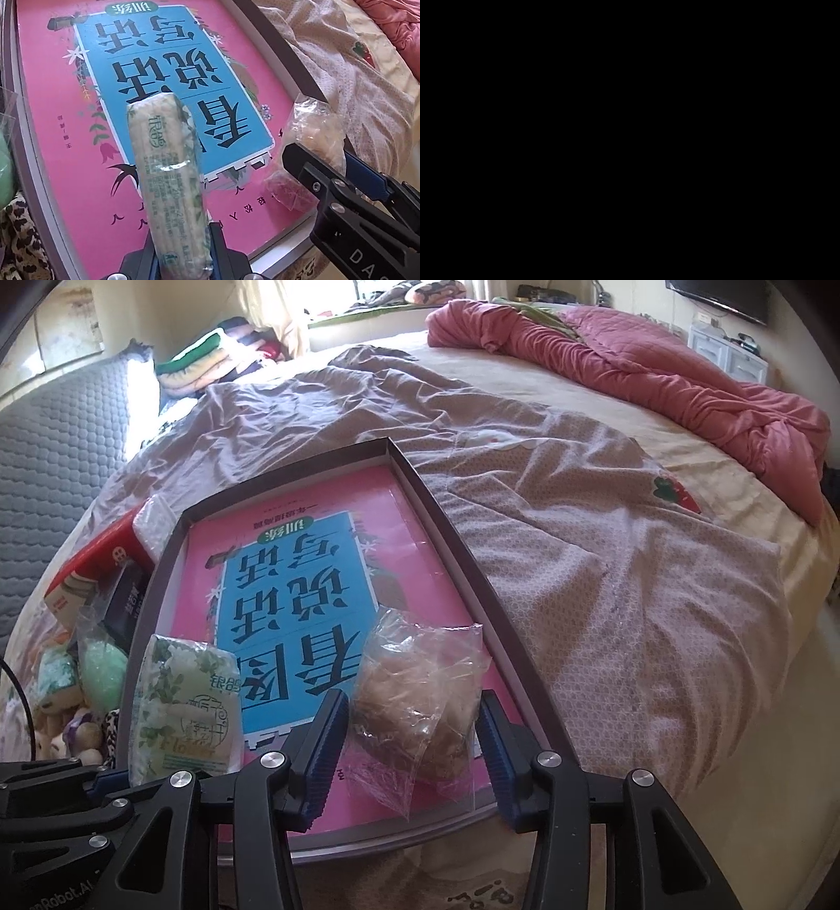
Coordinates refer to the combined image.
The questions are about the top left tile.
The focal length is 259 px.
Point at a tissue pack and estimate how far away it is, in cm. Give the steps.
Pixel: (169, 181)
Endpoints: (142, 195), (201, 183)
Size in the image = sqrt((201 - 142)^2 + (195 - 183)^2) = 60 px
Real size: about 2.3 cm
Distance = focal length * real size / size in the image = 259 * 2.3 / 60 = 9.9 cm
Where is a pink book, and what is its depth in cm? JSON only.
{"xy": [64, 106], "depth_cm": 15.3}
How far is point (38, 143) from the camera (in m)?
0.139
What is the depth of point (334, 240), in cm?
9.1
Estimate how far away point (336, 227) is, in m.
0.089
